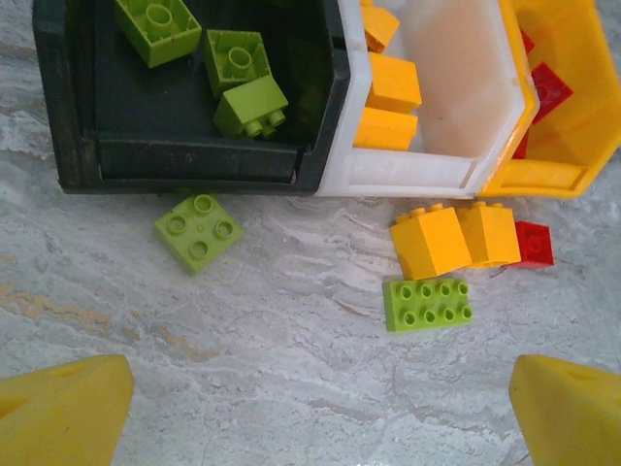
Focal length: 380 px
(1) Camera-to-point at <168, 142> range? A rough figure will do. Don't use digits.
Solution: Seventeen centimetres.
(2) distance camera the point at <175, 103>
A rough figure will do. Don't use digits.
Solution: Twenty-two centimetres.
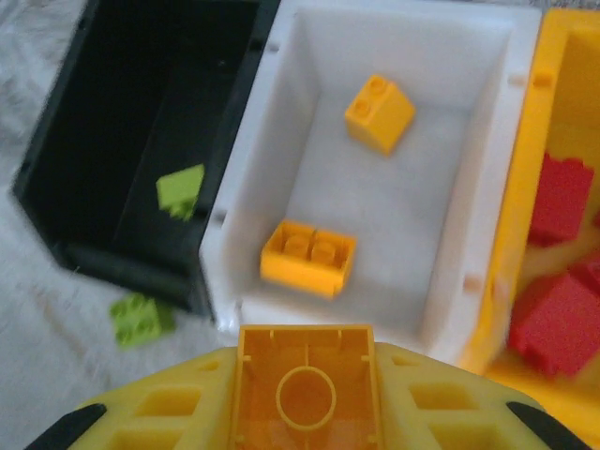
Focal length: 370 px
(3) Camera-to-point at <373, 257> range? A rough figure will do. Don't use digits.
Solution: Twenty-three centimetres.
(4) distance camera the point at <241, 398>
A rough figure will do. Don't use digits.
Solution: Eight centimetres.
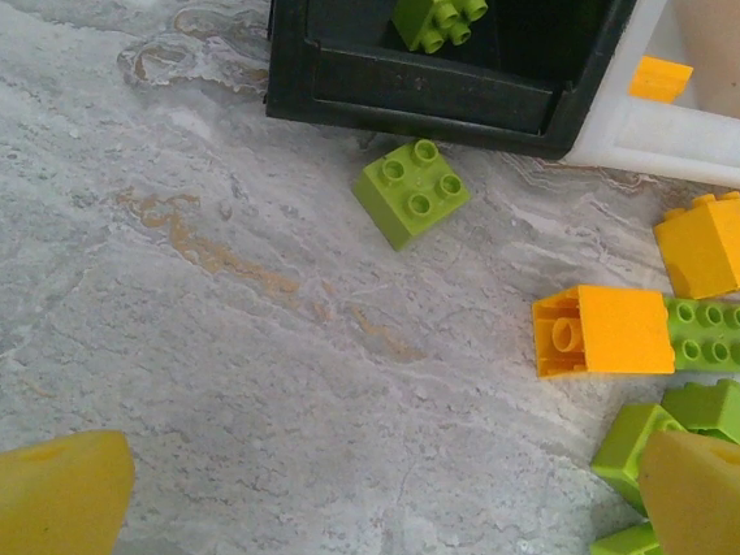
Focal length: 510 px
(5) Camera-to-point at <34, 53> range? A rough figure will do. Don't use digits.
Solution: Nineteen centimetres.
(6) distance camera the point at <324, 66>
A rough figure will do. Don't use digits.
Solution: Seventeen centimetres.
